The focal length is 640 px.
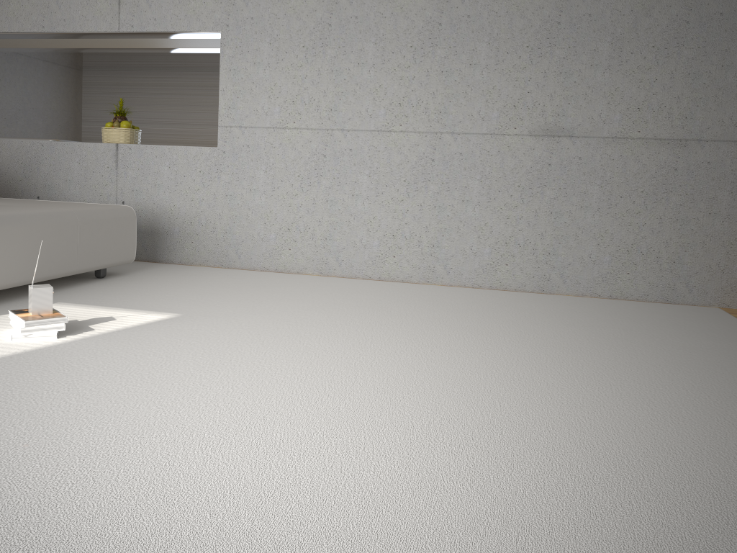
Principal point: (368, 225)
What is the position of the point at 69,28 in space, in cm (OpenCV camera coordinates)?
(-261, -172, 556)

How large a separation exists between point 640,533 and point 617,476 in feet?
0.99

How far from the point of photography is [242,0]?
5195 millimetres

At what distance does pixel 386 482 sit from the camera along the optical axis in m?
1.71

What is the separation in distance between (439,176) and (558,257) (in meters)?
1.09

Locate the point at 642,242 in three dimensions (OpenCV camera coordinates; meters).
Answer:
(2.00, 0.12, 4.65)

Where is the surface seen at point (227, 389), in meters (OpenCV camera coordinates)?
(-0.53, 0.61, 2.38)

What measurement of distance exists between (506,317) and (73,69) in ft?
28.4

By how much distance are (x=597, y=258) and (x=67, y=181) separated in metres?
4.52

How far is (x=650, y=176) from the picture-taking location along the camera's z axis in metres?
4.61

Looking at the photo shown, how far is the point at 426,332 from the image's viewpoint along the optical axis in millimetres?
3417

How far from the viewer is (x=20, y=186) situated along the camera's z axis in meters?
5.76

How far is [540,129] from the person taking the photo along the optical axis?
4756 millimetres

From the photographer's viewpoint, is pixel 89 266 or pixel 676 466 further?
pixel 89 266

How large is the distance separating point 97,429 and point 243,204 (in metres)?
3.44

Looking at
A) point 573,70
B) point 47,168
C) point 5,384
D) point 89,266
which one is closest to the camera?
point 5,384

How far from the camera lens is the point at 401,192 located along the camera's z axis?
5014 mm

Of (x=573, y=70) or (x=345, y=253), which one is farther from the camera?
(x=345, y=253)

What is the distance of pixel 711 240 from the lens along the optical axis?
4552mm

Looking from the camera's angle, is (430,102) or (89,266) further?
(430,102)

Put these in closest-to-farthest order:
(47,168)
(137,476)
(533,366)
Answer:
(137,476) → (533,366) → (47,168)

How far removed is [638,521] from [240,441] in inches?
43.9

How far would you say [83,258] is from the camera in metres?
4.26
